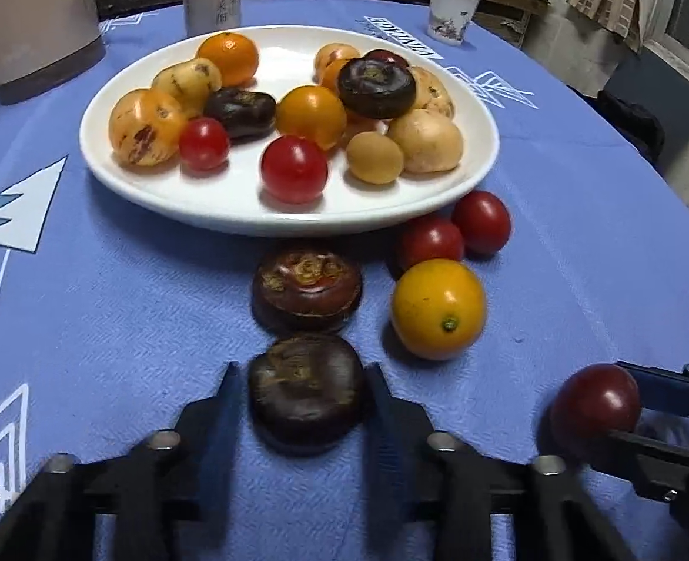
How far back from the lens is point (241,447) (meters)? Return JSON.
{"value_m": 0.111}
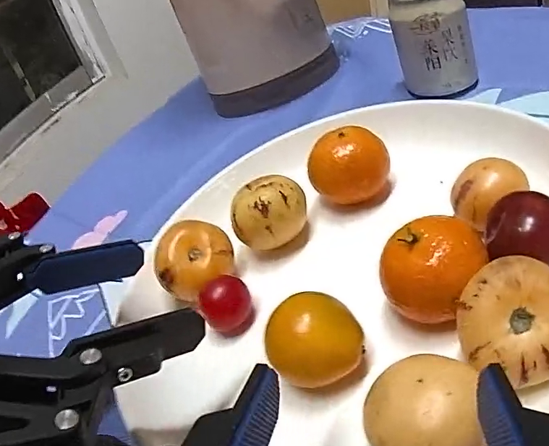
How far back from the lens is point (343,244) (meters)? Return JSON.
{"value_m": 0.241}
